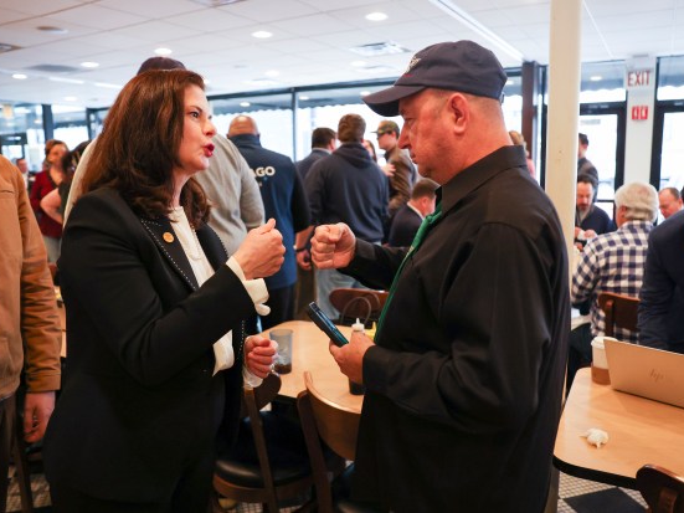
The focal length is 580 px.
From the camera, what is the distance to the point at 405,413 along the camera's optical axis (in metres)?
1.18

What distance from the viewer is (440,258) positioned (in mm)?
1107

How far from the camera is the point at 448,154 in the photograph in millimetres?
1209

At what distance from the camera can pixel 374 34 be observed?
6517 millimetres

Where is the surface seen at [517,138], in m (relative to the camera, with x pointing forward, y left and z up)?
(4.28, -1.30, 0.88)

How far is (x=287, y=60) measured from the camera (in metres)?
7.96

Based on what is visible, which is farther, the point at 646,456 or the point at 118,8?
the point at 118,8

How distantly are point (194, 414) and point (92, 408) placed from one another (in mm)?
212

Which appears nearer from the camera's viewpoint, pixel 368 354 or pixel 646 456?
pixel 368 354

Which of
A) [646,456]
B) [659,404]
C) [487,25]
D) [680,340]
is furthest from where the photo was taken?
[487,25]

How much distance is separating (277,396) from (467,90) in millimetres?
1283

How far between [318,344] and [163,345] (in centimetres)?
148

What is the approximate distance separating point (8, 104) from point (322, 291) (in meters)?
10.3

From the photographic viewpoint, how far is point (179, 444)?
127 centimetres

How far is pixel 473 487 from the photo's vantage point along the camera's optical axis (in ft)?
3.70

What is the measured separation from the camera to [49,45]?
6788 millimetres

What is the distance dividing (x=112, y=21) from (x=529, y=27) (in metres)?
4.40

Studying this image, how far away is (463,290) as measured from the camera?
104cm

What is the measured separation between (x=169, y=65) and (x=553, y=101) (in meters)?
1.63

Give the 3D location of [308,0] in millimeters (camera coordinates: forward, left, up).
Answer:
(5241, 305, 2327)

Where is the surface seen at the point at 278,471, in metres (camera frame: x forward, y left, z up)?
(2.00, 0.22, -0.75)

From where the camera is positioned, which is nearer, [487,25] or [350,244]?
[350,244]

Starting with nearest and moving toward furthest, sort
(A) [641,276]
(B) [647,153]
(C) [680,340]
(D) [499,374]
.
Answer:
(D) [499,374], (C) [680,340], (A) [641,276], (B) [647,153]
